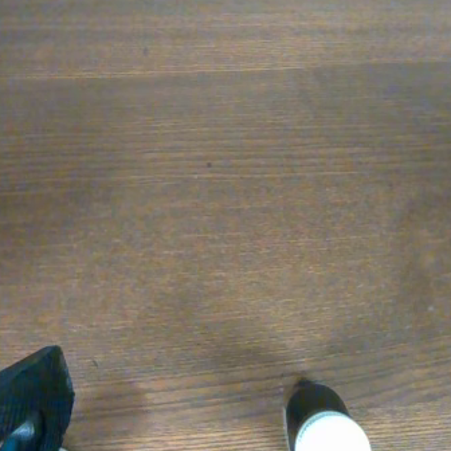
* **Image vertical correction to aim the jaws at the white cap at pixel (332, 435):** Down
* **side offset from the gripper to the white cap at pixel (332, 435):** 2.0 centimetres right
